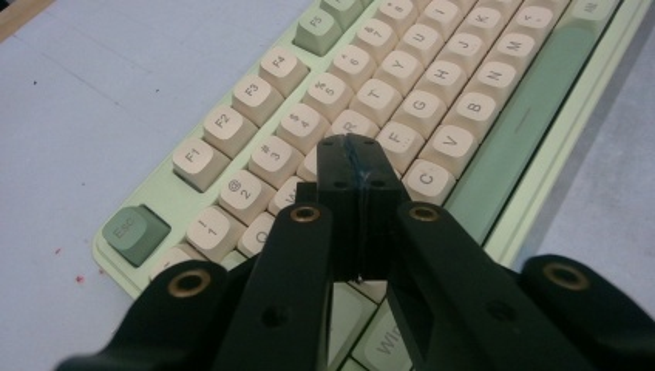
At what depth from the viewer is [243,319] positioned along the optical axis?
5.2cm

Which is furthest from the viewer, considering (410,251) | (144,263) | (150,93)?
(150,93)

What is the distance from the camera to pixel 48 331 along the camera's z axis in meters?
0.155

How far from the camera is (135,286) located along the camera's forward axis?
0.128 meters

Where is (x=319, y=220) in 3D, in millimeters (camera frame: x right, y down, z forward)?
(-2, 8, 77)

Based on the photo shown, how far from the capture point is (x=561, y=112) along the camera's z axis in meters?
0.136

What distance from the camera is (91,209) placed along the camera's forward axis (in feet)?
0.598

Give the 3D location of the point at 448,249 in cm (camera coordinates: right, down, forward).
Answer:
(2.4, 1.3, 6.7)

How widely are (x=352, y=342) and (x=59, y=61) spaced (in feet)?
0.947

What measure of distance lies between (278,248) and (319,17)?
0.430 ft

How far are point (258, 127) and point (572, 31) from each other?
0.142 metres

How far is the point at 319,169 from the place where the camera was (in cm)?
9.5

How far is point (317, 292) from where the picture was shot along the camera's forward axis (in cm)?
5.7

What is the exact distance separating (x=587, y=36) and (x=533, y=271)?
0.132 m

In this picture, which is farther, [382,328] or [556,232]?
[556,232]

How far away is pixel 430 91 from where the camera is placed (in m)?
0.143

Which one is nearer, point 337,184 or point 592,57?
point 337,184

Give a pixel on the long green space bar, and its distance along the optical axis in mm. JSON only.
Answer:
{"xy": [524, 116], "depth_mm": 129}
